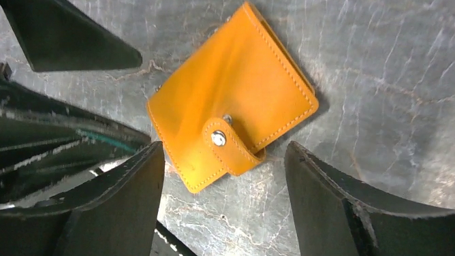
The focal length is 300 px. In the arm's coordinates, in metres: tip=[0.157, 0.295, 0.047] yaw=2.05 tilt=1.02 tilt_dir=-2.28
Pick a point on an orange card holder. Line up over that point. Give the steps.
Orange card holder: at (236, 97)
Going straight down, the gripper lands at: (243, 144)
Error right in the image ≈ -0.007 m
Error up in the image ≈ 0.027 m
Image right, in the arm's axes = (cos(yaw), sin(yaw)) = (cos(2.05), sin(2.05)) = (-0.461, 0.887)
Image up, in the arm's axes = (-sin(yaw), cos(yaw)) = (-0.887, -0.461)
Move = error right × image right + error up × image up = -0.007 × (-0.461, 0.887) + 0.027 × (-0.887, -0.461) = (-0.021, -0.019) m
Goal = tip + move = (0.157, 0.295) + (-0.021, -0.019) = (0.136, 0.276) m
Distance to move = √((-0.021)² + (-0.019)²) = 0.028 m
Lined up already (within 0.02 m)? 0.028 ≥ 0.02, so no
